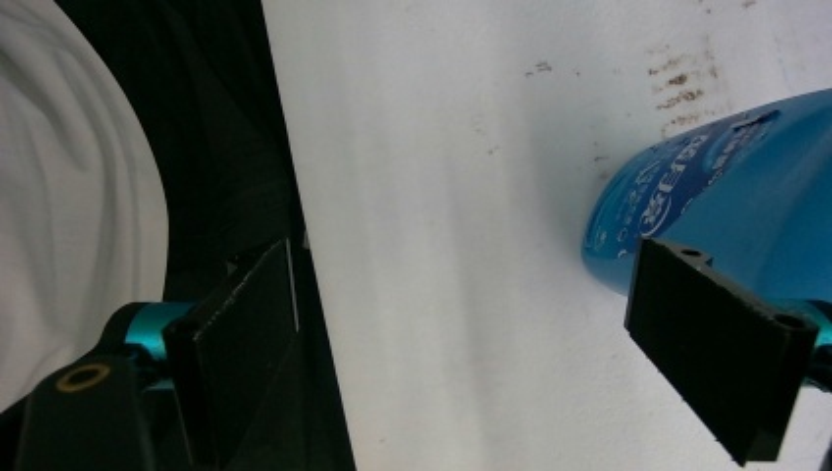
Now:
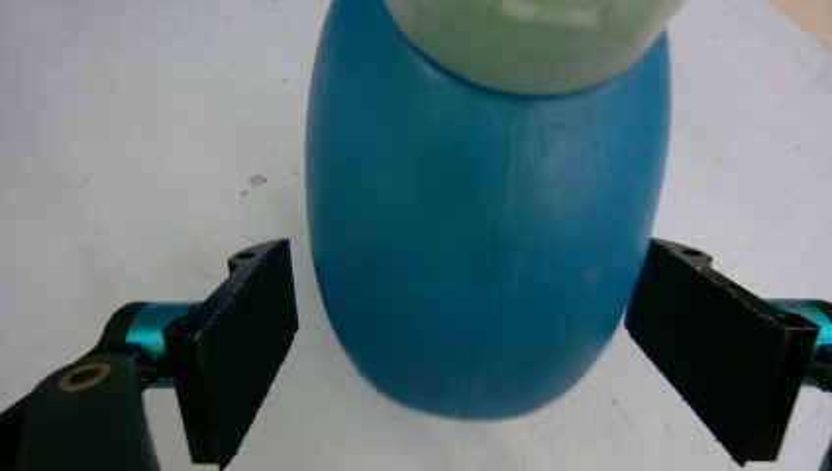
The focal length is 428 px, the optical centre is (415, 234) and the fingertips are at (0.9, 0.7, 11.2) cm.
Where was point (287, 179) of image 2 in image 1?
[568, 76]
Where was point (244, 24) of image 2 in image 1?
out of view
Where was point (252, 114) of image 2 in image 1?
[559, 1]
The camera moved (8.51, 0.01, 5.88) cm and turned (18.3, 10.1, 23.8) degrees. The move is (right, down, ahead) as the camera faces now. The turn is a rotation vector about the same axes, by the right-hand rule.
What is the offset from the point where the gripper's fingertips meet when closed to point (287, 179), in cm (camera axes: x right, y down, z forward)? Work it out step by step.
Same point in image 1: (568, 76)
Lens distortion: small
Corrected for the turn = (568, 76) rotated by (-18.3, -10.1, -23.8) degrees = (439, 191)
Parallax in x = 439 - 287 = 152 px
Pixels from centre = 439 - 415 = 24 px
Depth = (focal length * move right - pixels from centre * move ahead) / parallax = (428 * 8.51 - 24 * 5.88) / 152 = (3642.28 - 141.12) / 152 = 3501.16 / 152 = 23.0 cm
Right of the camera = (x - centre x) * depth / focal length = (287 - 415) * 23.0 / 428 = -6.9 cm
Down from the camera = (y - centre y) * depth / focal length = (179 - 234) * 23.0 / 428 = -3.0 cm
From the fingertips = (right, down, depth) - fingertips = (-6.9, -3.0, 23.0) - (0.9, 0.7, 11.2) = (-7.8, -3.7, 11.8) cm
Would closing now pinch that exact spot? no
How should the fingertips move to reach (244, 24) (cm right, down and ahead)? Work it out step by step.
Same point in image 1: out of view, so can't triangulate
Estimated depth: about 26.1 cm
Right of the camera: about -10.5 cm
Down from the camera: about -13.0 cm
From the fingertips = (right, down, depth) - fingertips = (-10.5, -13.0, 26.1) - (0.9, 0.7, 11.2) = (-11.4, -13.7, 14.9) cm
Would closing now pinch that exact spot? no
